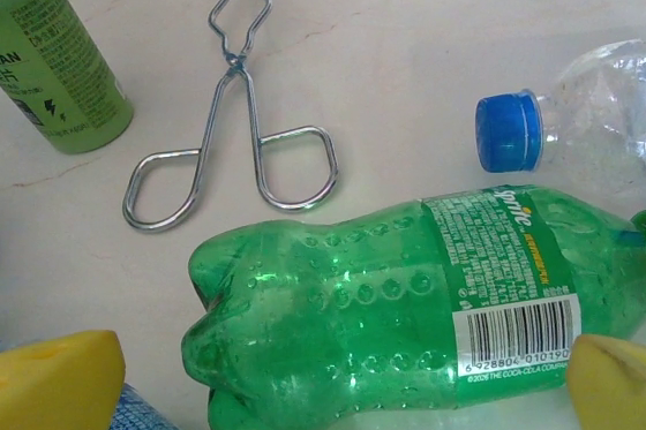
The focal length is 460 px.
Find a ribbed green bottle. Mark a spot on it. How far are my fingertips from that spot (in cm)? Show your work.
Where the fingertips would meet: pixel (345, 355), depth ≈ 9.4 cm
Ribbed green bottle: pixel (353, 315), depth ≈ 11.1 cm
Forward = object depth − fingertip depth = 11.1 − 9.4 = 1.7 cm
Right of the fingertips ≈ 0.2 cm
Down from the fingertips ≈ -0.4 cm
Straight-line distance = √(forward² + right² + down²) = √(1.7² + 0.2² + (-0.4)²) = 1.8 cm
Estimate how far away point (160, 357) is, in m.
0.170
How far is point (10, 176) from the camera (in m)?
0.247
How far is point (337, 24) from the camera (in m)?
0.297
